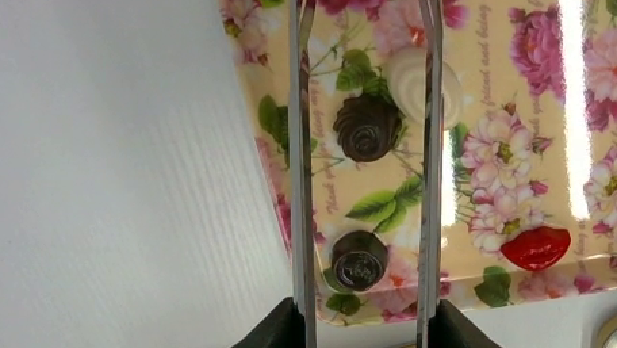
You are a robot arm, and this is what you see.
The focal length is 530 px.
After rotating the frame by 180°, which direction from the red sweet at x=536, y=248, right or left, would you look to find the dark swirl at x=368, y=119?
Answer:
right
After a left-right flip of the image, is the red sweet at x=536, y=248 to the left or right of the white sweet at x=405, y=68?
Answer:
left
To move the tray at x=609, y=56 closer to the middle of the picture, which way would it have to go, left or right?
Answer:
left
